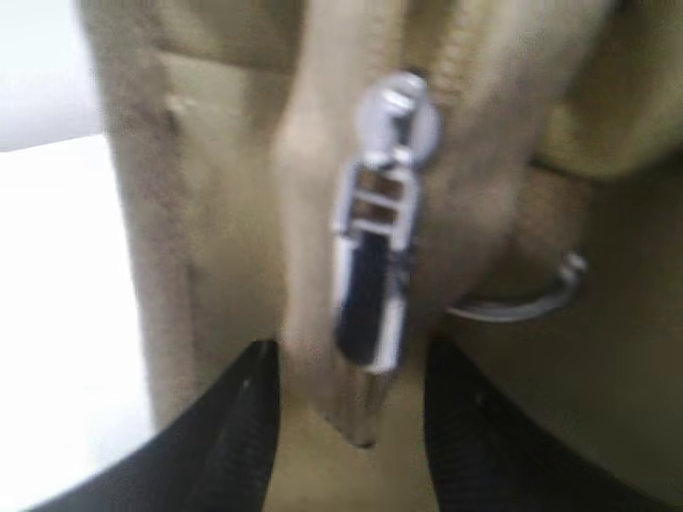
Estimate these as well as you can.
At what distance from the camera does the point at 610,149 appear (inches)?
2.6in
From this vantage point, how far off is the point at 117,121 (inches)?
3.3in
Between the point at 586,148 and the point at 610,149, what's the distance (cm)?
0.3cm
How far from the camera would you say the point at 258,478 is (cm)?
9.9cm
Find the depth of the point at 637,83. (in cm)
6.3cm
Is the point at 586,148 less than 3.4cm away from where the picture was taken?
no
